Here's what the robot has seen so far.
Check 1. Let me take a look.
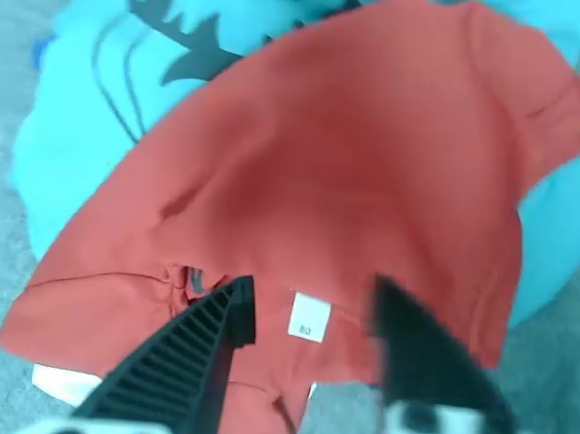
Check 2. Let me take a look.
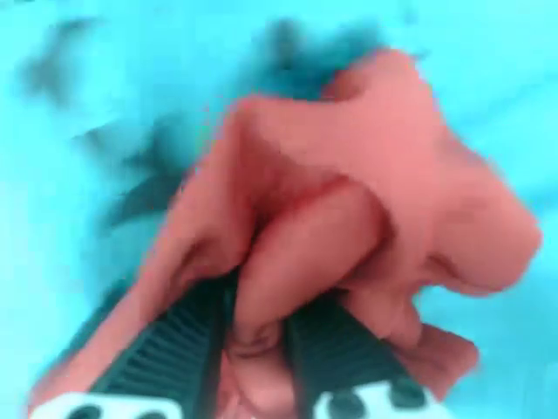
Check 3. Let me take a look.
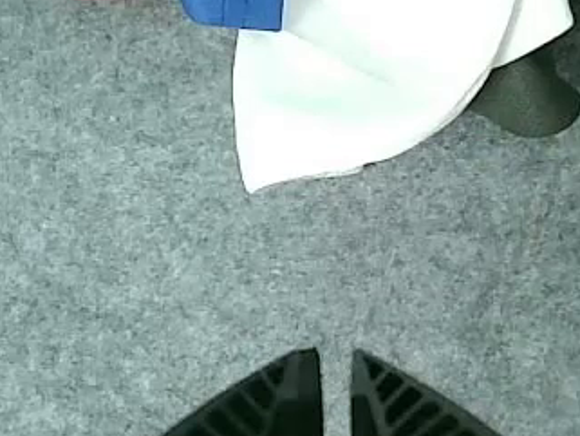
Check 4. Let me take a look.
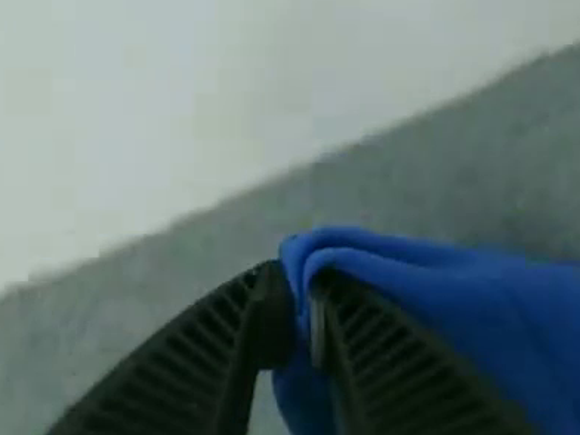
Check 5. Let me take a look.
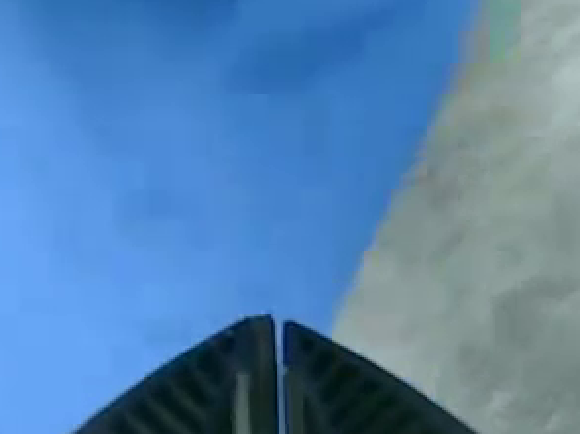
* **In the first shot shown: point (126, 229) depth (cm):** 18
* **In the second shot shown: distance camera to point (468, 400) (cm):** 19
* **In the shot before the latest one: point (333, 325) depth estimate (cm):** 11
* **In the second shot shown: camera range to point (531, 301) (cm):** 17
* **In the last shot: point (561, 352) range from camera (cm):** 19
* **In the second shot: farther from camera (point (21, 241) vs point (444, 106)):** point (21, 241)
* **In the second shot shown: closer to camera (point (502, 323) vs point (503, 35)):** point (503, 35)
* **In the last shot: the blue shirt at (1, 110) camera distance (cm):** 18
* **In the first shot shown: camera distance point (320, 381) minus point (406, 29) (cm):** 3
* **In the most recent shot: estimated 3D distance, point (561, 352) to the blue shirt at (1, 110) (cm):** 13
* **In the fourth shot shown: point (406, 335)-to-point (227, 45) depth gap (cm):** 31
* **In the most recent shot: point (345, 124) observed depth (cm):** 18
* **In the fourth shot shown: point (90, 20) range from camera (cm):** 38
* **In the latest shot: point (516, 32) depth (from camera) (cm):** 17
